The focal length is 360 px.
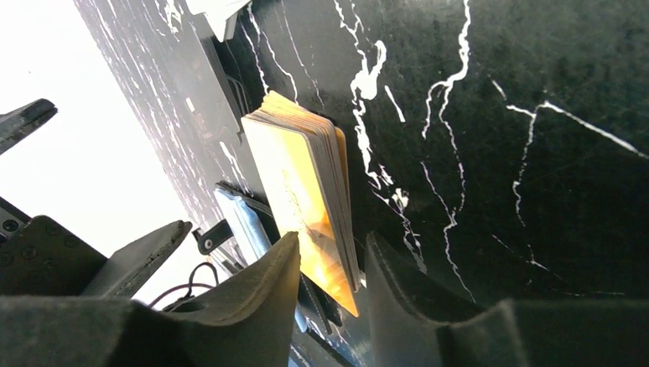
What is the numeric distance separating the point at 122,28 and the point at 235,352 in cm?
44.2

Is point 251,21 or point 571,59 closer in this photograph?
point 571,59

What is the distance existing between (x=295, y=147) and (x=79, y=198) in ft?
2.490

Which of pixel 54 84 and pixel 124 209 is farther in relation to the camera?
pixel 124 209

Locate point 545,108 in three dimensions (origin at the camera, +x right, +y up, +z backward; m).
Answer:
(0.043, 0.015, -0.069)

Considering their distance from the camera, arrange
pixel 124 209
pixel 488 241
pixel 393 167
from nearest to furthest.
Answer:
pixel 488 241
pixel 393 167
pixel 124 209

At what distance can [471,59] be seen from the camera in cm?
7.7

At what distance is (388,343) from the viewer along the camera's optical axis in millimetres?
91

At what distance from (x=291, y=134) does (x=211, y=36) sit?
0.090 m

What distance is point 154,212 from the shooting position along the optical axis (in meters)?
0.800

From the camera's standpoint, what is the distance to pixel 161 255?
15.3 cm

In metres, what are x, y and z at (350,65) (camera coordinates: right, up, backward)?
(0.008, 0.036, -0.113)

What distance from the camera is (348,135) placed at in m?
0.131

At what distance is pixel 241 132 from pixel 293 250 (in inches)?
3.08

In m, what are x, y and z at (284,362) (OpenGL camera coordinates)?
(-0.012, -0.056, -0.113)

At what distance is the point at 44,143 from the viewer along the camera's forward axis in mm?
692

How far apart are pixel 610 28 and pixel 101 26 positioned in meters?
0.648

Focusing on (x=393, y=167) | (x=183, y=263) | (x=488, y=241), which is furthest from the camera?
(x=183, y=263)

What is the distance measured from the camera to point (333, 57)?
0.387ft

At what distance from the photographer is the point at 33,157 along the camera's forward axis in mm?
687

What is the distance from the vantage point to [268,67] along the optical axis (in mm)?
158

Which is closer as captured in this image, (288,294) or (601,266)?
(601,266)
